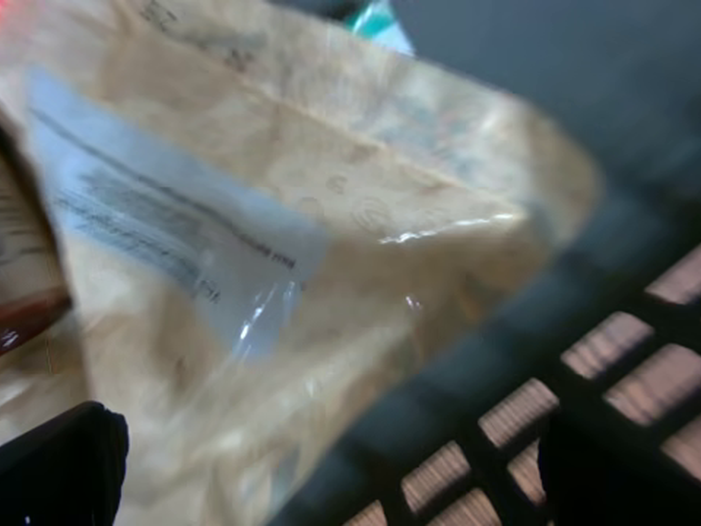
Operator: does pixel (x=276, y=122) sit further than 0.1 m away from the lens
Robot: Yes.
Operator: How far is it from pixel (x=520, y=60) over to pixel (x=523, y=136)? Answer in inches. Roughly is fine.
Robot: That's roughly 1 in.
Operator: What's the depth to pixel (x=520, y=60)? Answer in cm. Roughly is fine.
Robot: 16 cm.
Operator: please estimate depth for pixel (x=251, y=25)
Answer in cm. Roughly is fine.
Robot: Roughly 15 cm.
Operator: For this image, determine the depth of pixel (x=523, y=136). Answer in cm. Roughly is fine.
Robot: Looks like 16 cm.
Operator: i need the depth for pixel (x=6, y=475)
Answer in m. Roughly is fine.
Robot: About 0.06 m.
